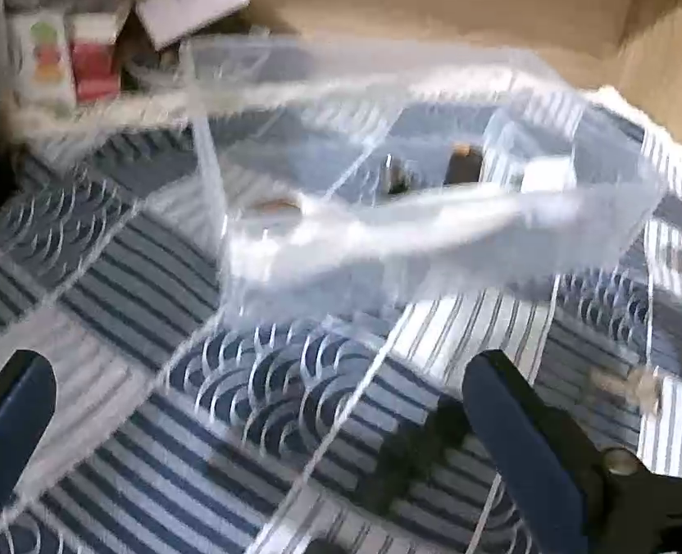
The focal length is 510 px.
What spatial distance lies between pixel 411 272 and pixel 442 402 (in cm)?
6.1

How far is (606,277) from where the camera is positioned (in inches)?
11.69

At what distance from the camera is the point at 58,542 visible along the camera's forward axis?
141 mm

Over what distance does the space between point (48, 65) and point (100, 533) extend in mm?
258

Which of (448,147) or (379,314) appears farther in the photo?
(448,147)

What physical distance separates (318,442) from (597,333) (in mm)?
171

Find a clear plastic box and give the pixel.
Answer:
[424, 174]

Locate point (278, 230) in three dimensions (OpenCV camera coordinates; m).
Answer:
(-0.022, -0.016, 0.177)

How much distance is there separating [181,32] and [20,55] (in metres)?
0.108

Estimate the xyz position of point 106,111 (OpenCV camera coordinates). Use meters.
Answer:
(-0.146, -0.103, 0.280)

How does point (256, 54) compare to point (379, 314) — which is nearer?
point (379, 314)

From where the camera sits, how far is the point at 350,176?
1.028 feet

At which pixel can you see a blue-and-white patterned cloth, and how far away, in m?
(113, 324), 0.211 m

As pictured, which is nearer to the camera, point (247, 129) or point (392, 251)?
point (392, 251)

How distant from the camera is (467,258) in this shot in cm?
23.6

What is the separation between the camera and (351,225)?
0.188 m

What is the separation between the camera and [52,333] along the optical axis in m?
0.201

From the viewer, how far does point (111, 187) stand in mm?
258

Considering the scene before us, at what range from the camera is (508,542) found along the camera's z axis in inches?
7.06
